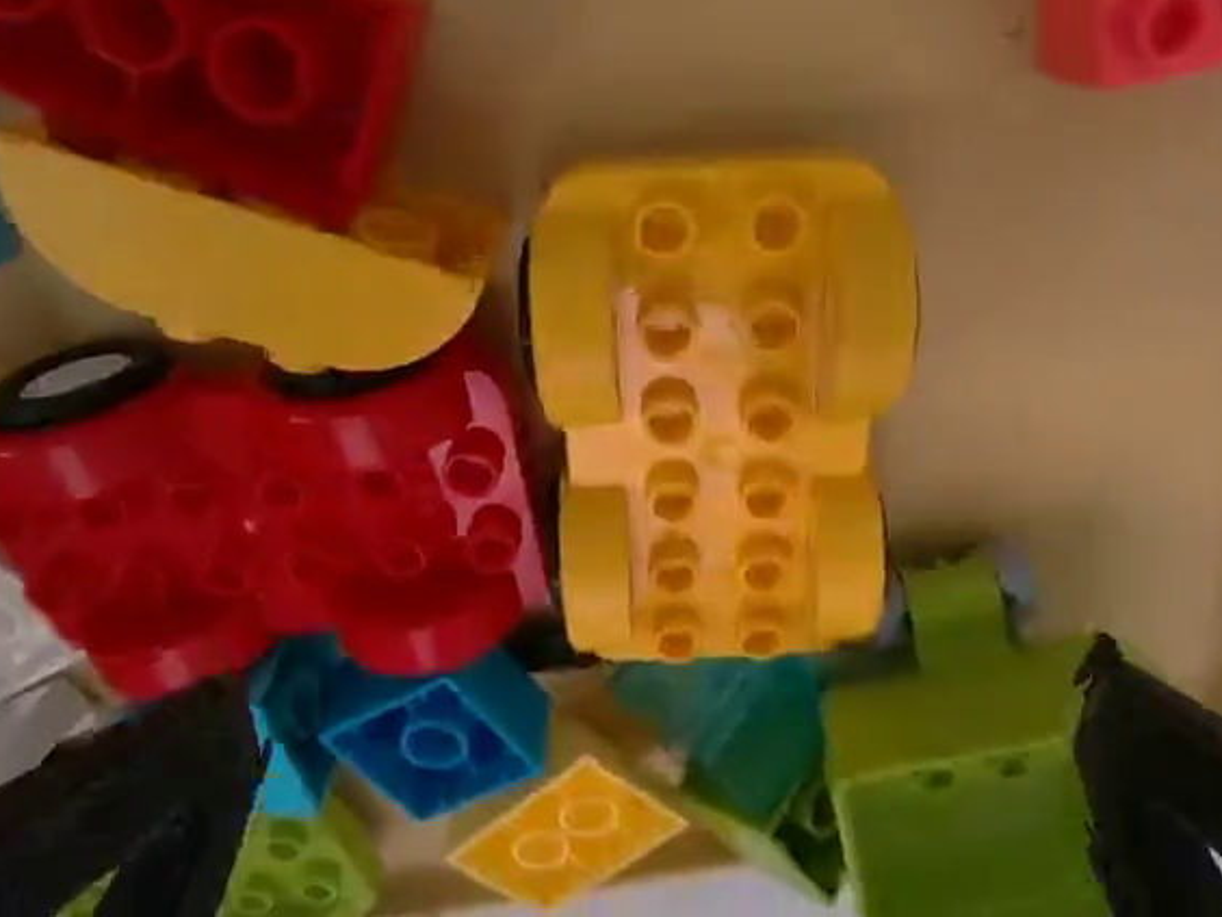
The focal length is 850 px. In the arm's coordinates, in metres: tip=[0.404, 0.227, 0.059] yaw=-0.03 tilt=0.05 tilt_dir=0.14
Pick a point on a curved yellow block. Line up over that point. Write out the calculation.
Curved yellow block: at (237, 263)
Spot straight below the gripper: (655, 470)
Offset right in the picture ≈ -0.058 m
Offset up in the picture ≈ 0.038 m
Picture right, in the arm's axes = (cos(yaw), sin(yaw)) = (cos(-0.03), sin(-0.03)) = (1.000, -0.030)
Picture up, in the arm's axes = (-sin(yaw), cos(yaw)) = (0.030, 1.000)
Move = offset right · picture right + offset up · picture up = -0.058 · (1.000, -0.030) + 0.038 · (0.030, 1.000) = (-0.057, 0.040) m
New position = tip + move = (0.404, 0.227) + (-0.057, 0.040) = (0.347, 0.267) m
Length of the move = √((-0.057)² + 0.040²) = 0.070 m
Already lined up (within 0.02 m)? 0.070 ≥ 0.02, so no
